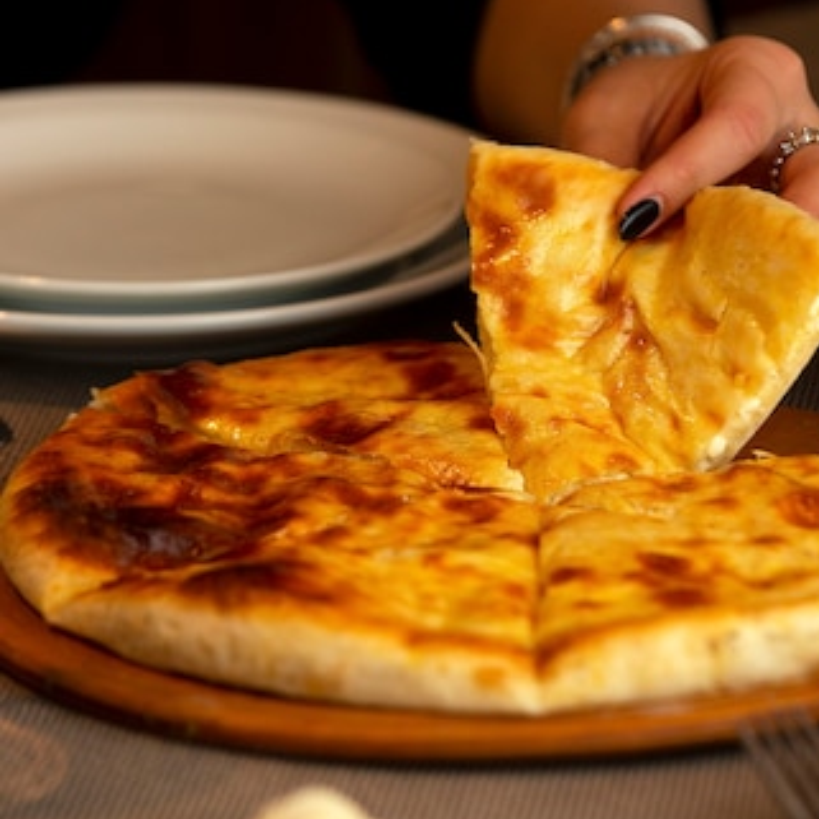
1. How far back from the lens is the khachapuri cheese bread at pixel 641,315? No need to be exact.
43 inches.
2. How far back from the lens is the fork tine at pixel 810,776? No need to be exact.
35 inches.
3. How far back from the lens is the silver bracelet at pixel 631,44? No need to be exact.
51 inches.
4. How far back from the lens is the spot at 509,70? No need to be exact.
58 inches.
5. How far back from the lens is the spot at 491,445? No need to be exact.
41 inches.
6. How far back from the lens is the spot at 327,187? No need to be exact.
50 inches.
